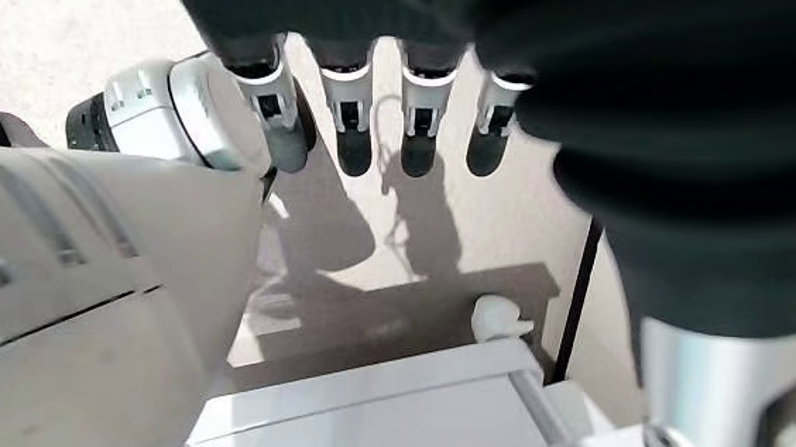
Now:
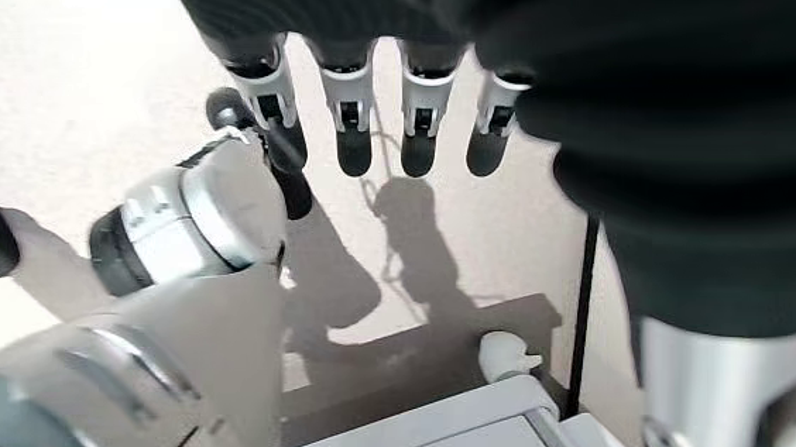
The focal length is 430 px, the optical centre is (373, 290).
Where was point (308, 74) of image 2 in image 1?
hidden
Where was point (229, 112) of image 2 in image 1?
hidden
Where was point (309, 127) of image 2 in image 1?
hidden
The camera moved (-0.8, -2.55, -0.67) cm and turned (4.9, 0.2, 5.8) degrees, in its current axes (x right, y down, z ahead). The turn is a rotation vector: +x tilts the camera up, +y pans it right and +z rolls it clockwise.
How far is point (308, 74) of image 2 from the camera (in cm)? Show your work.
In image 1: hidden, so can't triangulate
Depth: about 60.6 cm
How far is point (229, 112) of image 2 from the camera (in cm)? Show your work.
In image 1: hidden, so can't triangulate
Depth: about 53.2 cm
